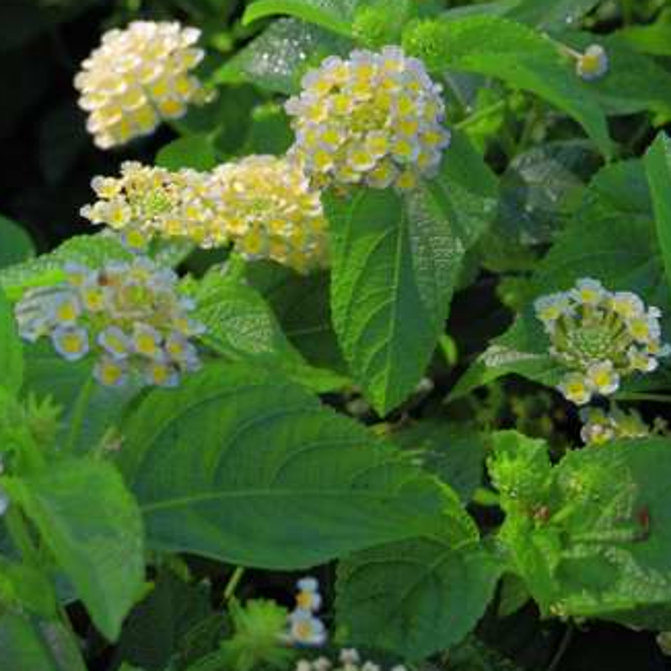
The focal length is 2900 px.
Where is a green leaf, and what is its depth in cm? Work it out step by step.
Location: (268, 474)
Opposite edges: (124, 445), (453, 503)
Apparent size = √((453 − 124)² + (503 − 445)²) = 334 px
True size ≈ 6.5 cm
Depth = focal length × true size ÷ apparent size = 2900 × 6.5 ÷ 334 = 56.4 cm
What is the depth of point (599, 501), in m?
0.58
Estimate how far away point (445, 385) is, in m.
0.71
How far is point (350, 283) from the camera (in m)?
0.62
